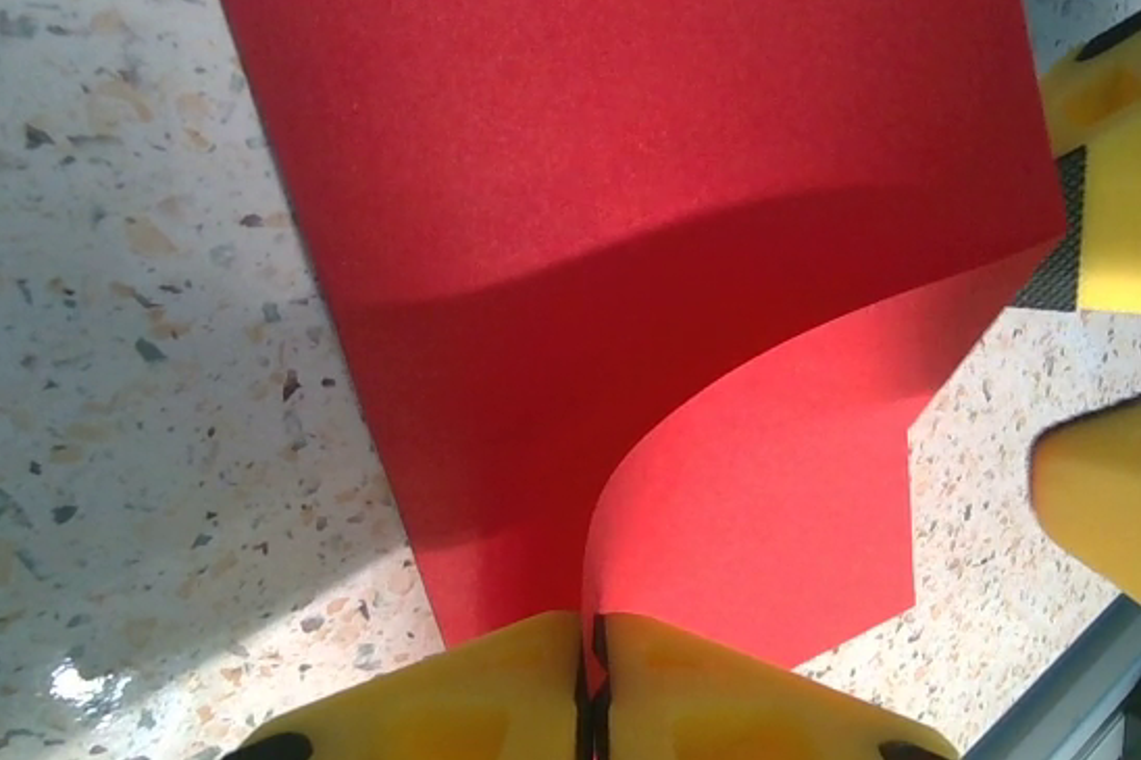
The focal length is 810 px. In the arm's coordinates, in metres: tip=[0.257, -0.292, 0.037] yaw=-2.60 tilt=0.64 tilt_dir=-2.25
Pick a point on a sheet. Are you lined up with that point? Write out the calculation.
Sheet: pixel (604, 169)
Where the gripper would land if it went straight down: (493, 563)
Offset right in the image: about 0.014 m
Offset up in the image: about 0.054 m
Image right, in the arm's axes = (cos(yaw), sin(yaw)) = (cos(-2.60), sin(-2.60)) = (-0.857, -0.516)
Image up, in the arm's axes = (-sin(yaw), cos(yaw)) = (0.516, -0.857)
Move = offset right * image right + offset up * image up = 0.014 * (-0.857, -0.516) + 0.054 * (0.516, -0.857) = (0.016, -0.054) m
Goal = tip + move = (0.257, -0.292) + (0.016, -0.054) = (0.273, -0.346) m
Length of the move = sqrt(0.016^2 + (-0.054)^2) = 0.056 m
Lined up (within 0.02 m)? 0.056 >= 0.02, so no
